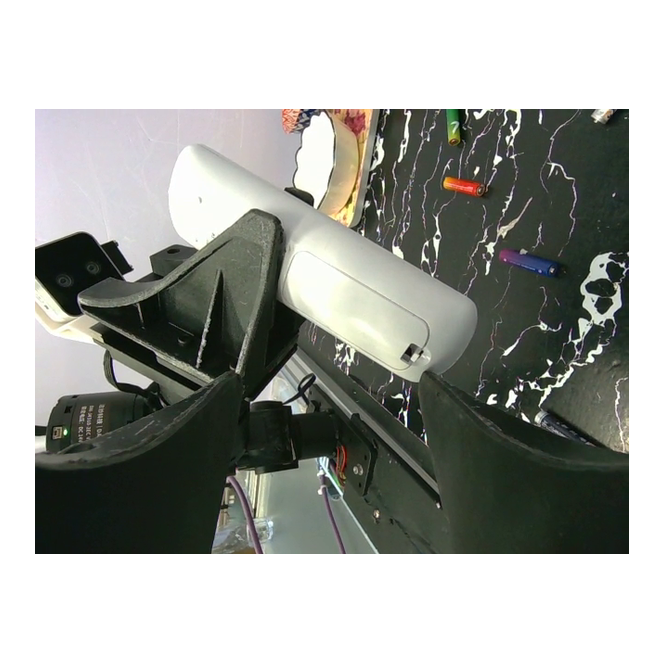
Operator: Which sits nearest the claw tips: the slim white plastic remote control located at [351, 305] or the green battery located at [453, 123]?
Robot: the slim white plastic remote control
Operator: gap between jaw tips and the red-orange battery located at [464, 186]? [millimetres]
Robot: 244 mm
